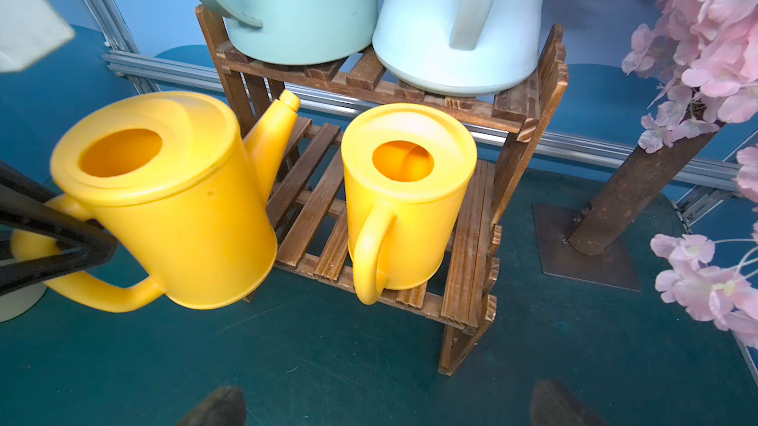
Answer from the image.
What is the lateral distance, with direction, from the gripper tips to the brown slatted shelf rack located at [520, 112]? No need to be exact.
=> Close to 11 cm to the right.
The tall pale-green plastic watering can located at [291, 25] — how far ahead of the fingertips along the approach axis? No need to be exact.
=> Approximately 21 cm.
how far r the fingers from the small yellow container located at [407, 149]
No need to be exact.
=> That's about 17 cm.
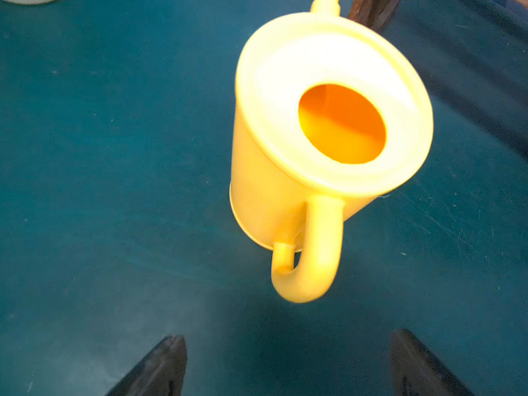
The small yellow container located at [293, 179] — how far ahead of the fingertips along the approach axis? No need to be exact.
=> Approximately 4 cm.
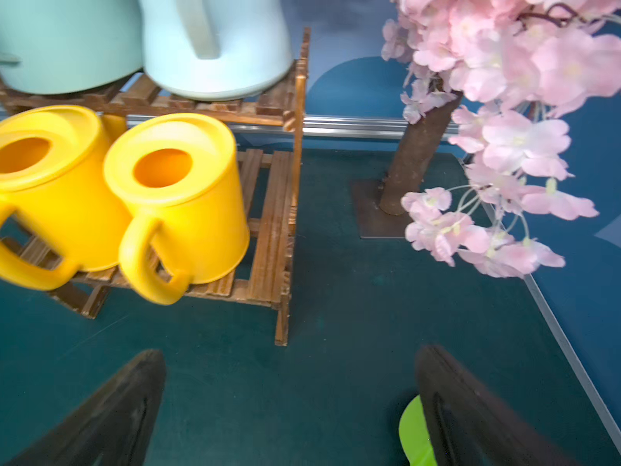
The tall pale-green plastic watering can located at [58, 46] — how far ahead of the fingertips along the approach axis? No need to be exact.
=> Approximately 19 cm.
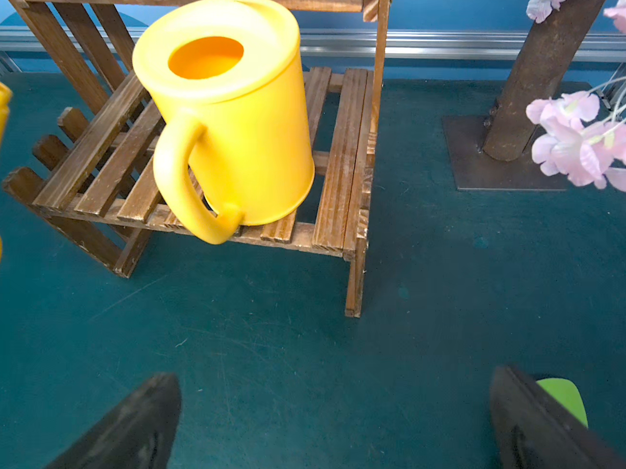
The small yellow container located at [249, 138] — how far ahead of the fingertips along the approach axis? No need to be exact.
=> Approximately 12 cm.
